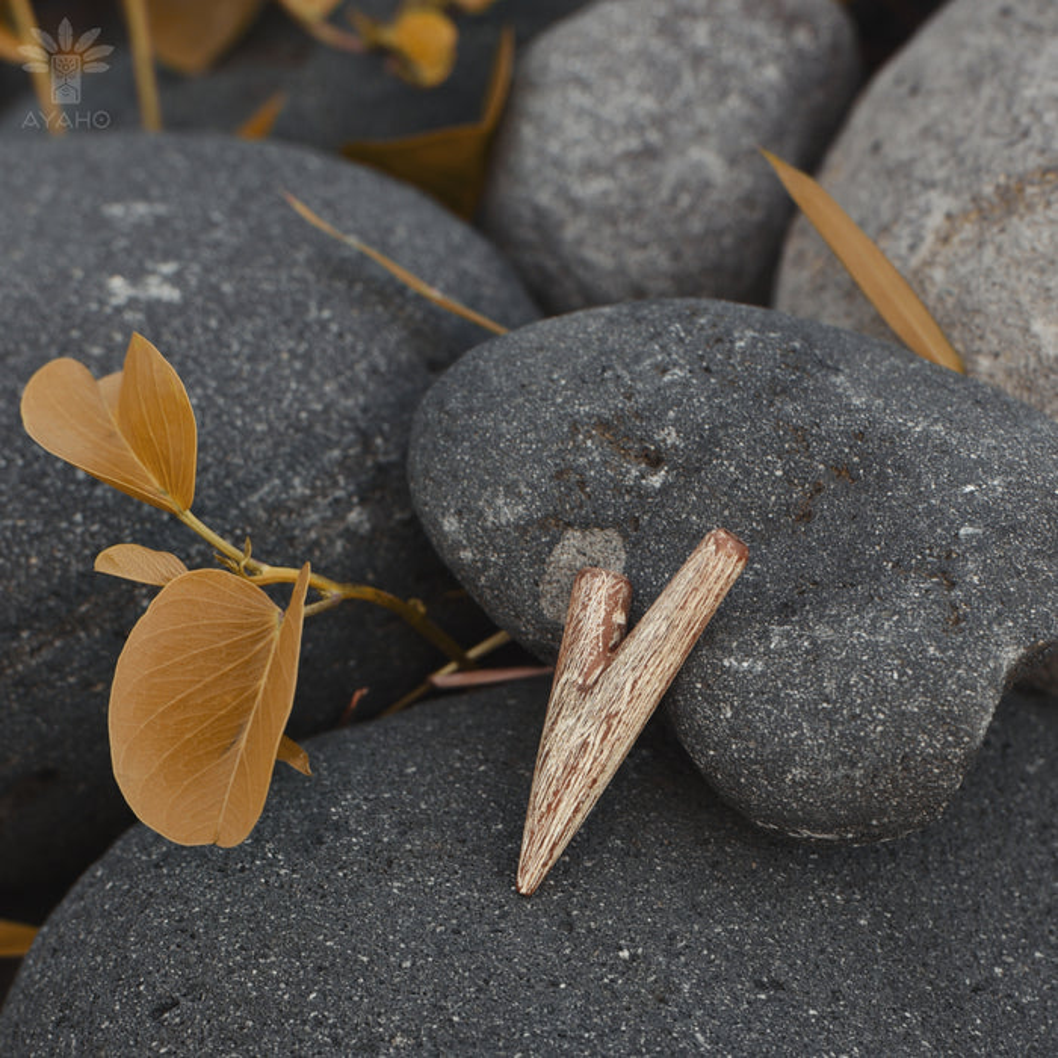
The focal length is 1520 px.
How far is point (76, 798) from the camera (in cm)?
43.6
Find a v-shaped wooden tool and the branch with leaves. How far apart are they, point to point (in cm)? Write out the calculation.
V-shaped wooden tool: at (614, 689), depth ≈ 34.1 cm
Branch with leaves: at (198, 615), depth ≈ 32.9 cm
Gap in the image plane ≈ 9.2 cm
Depth gap = 34.1 − 32.9 = 1.2 cm
Straight-line distance = √(gap in the image plane² + depth gap²) = √(9.2² + 1.2²) = 9.3 cm
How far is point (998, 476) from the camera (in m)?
0.352
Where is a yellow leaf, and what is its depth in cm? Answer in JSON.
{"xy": [204, 706], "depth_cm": 33.2}
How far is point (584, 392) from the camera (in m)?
0.374
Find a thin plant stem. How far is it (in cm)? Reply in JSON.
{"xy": [328, 590], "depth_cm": 35.3}
